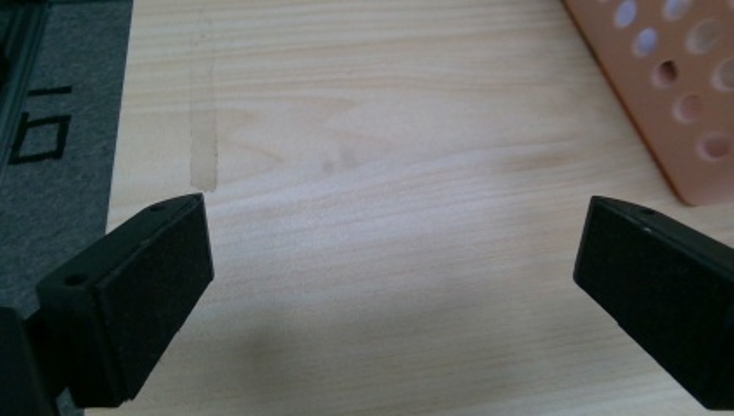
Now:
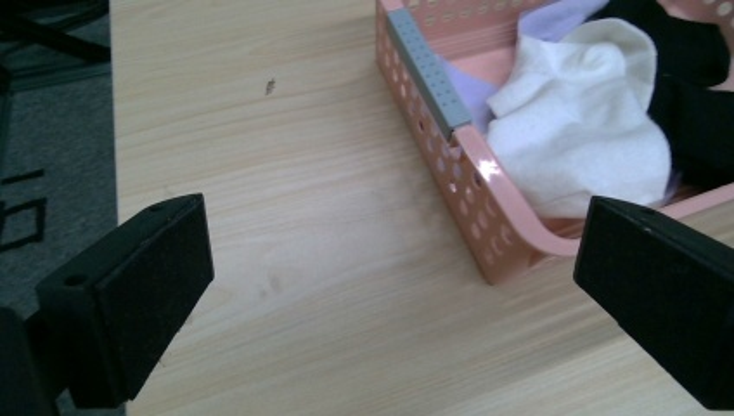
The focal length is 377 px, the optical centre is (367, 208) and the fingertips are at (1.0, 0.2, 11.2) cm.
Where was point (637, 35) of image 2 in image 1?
out of view
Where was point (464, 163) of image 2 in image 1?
out of view
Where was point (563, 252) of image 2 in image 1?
out of view
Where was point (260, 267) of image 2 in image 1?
[326, 131]
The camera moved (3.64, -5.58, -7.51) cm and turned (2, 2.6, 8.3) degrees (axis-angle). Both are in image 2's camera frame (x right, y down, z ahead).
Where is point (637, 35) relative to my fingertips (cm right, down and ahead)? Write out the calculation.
In image 1: out of view, so can't triangulate
Depth ≈ 23.3 cm
Right of the camera ≈ 16.9 cm
Down from the camera ≈ -10.8 cm
Offset = (right, down, depth) - fingertips = (16.9, -10.8, 23.3) - (1.0, 0.2, 11.2) = (15.9, -11.0, 12.1) cm
Between the fingers? no
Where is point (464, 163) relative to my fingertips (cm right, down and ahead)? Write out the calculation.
In image 1: out of view, so can't triangulate
Depth ≈ 18.9 cm
Right of the camera = (x - centre x) × depth / focal length = (464 - 367) × 18.9 / 377 = 4.9 cm
Down from the camera = (y - centre y) × depth / focal length = (163 - 208) × 18.9 / 377 = -2.3 cm
Offset = (right, down, depth) - fingertips = (4.9, -2.3, 18.9) - (1.0, 0.2, 11.2) = (3.9, -2.5, 7.7) cm
Between the fingers? no
